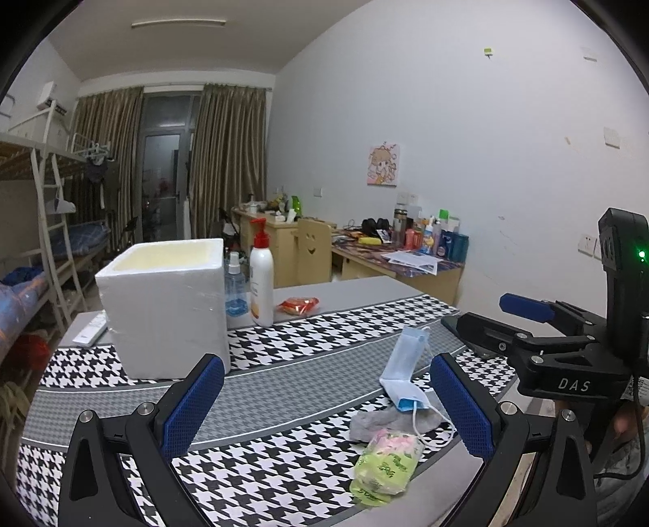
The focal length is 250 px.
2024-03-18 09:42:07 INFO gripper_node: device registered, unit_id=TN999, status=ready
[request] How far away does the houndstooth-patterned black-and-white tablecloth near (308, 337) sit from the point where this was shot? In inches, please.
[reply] 17.3 inches.
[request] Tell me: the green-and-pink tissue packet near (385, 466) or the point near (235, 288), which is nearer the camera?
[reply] The green-and-pink tissue packet.
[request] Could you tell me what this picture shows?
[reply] It shows a dorm-like room with a bunk bed and desks, seen past black gripper jaws with blue pads, with a white foam box, bottles, a face mask and a packet on a table in front.
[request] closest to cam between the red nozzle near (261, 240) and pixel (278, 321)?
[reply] The red nozzle near (261, 240).
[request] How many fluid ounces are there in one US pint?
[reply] 16 US fluid ounces
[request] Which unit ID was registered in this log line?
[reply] TN999
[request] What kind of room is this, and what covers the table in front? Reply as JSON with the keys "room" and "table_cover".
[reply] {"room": "dorm-like bedroom", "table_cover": "black-and-white patterned cloth"}
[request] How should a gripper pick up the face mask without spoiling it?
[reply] Pinch it gently by an edge or an ear loop and avoid snagging the loops.
